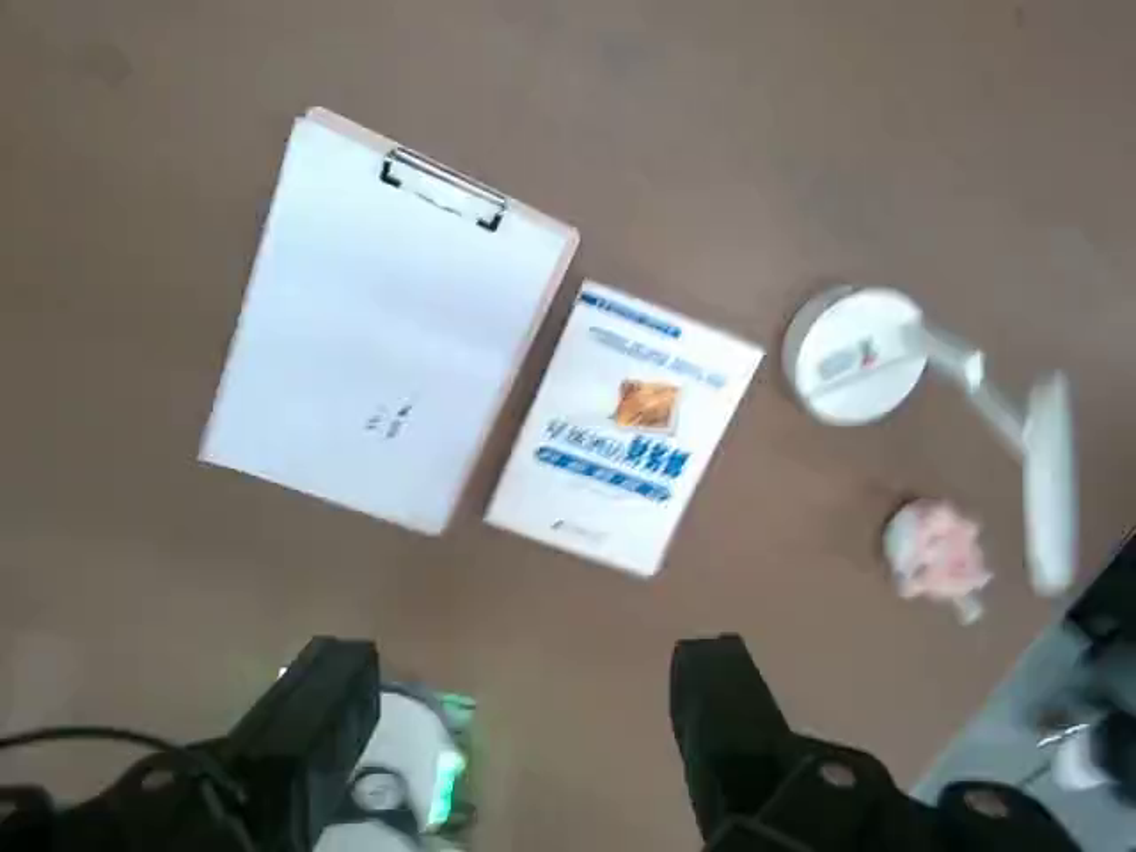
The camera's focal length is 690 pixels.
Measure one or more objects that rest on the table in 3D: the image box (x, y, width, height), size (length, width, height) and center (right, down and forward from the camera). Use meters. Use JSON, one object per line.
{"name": "white desk lamp", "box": [783, 286, 294, 309], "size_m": [0.121, 0.115, 0.310], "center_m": [0.257, -0.013, 0.473]}
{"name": "white blue book", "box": [486, 282, 277, 295], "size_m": [0.248, 0.171, 0.017], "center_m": [0.045, 0.012, 0.623]}

